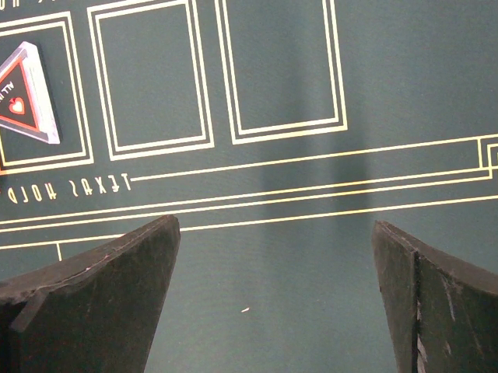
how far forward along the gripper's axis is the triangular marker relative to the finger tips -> About 11.0 cm.
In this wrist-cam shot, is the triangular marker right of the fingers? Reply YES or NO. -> NO.
